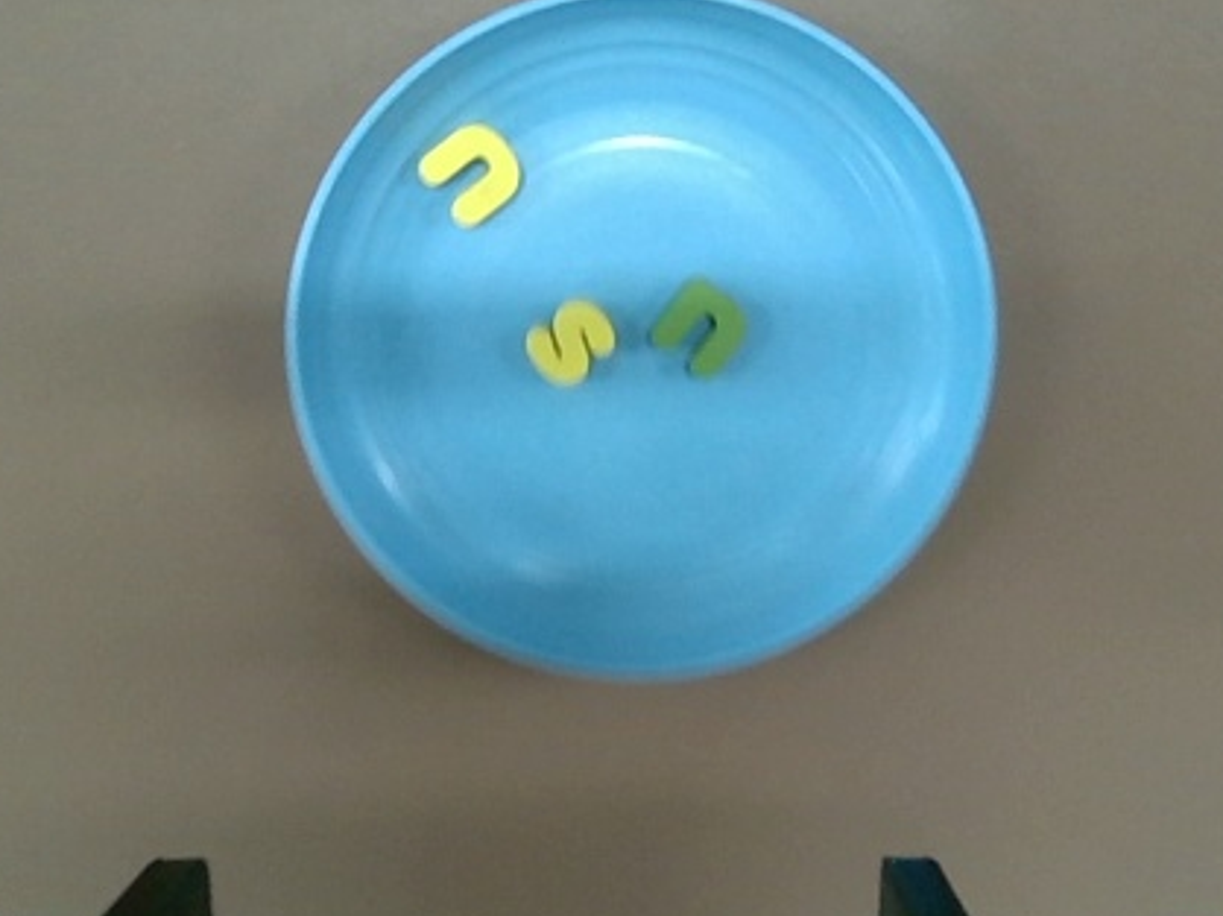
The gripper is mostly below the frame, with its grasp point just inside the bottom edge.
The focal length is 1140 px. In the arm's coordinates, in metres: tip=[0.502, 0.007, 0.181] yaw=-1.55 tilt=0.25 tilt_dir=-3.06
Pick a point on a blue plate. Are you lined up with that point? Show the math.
Blue plate: at (648, 522)
Spot straight below the gripper: (574, 457)
Error right in the picture ≈ 0.023 m
Error up in the picture ≈ -0.021 m
Picture right, in the arm's axes = (cos(yaw), sin(yaw)) = (cos(-1.55), sin(-1.55)) = (0.021, -1.000)
Picture up, in the arm's axes = (-sin(yaw), cos(yaw)) = (1.000, 0.021)
Move = error right × picture right + error up × picture up = 0.023 × (0.021, -1.000) + (-0.021) × (1.000, 0.021) = (-0.021, -0.023) m
Goal = tip + move = (0.502, 0.007) + (-0.021, -0.023) = (0.481, -0.016) m
Length of the move = √((-0.021)² + (-0.023)²) = 0.031 m
Lined up (within 0.02 m)? 0.031 ≥ 0.02, so no
